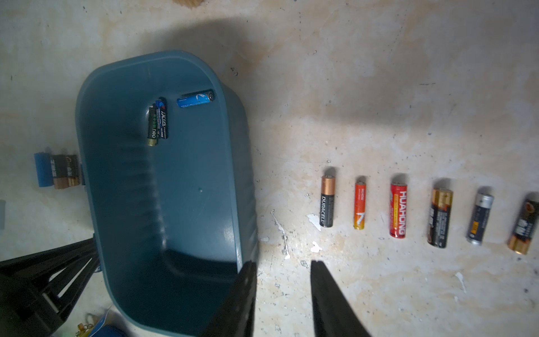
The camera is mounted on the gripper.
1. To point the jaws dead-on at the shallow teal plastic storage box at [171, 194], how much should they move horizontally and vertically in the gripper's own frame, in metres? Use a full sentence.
The in-plane displacement from the gripper axis to the shallow teal plastic storage box at [171, 194] amounts to 0.139 meters left and 0.052 meters down.
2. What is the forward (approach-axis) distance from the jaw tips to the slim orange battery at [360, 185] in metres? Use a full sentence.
To be level with the slim orange battery, the gripper must still advance 0.094 meters.
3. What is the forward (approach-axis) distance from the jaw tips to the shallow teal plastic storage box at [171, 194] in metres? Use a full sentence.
To be level with the shallow teal plastic storage box, the gripper must still advance 0.139 meters.
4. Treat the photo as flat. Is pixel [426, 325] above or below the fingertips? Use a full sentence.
Pixel [426, 325] appears below the fingertips in the photo.
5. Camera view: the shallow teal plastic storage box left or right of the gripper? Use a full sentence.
For alignment with the shallow teal plastic storage box, the direction of travel is left.
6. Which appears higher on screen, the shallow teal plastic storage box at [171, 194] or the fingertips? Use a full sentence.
In the photo, the shallow teal plastic storage box at [171, 194] appears higher than the fingertips.
